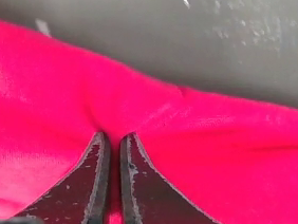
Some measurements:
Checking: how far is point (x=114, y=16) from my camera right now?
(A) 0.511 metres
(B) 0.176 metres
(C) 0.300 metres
B
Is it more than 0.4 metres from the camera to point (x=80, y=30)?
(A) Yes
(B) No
B
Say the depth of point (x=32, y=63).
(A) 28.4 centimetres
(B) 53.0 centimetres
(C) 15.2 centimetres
C
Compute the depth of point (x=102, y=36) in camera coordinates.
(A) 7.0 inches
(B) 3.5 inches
A
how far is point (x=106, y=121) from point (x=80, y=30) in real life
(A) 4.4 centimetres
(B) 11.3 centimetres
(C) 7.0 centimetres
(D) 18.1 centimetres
A
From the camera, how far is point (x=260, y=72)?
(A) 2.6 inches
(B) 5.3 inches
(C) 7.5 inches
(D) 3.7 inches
C
